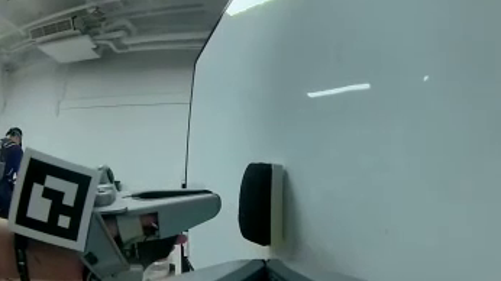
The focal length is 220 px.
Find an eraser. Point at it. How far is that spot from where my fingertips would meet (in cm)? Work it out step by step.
Where the fingertips would meet: pixel (251, 254), depth ~ 10.7 cm
Eraser: pixel (261, 204), depth ~ 28.2 cm
Ahead = object depth - fingertip depth = 28.2 - 10.7 = 17.5 cm
Right of the fingertips ~ 0.3 cm
Down from the fingertips ~ 1.8 cm
Total distance = sqrt(ahead**2 + right**2 + down**2) = sqrt(17.5**2 + 0.3**2 + 1.8**2) = 17.6 cm
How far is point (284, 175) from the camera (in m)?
0.296
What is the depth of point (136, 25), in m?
2.532
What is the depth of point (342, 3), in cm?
21.8
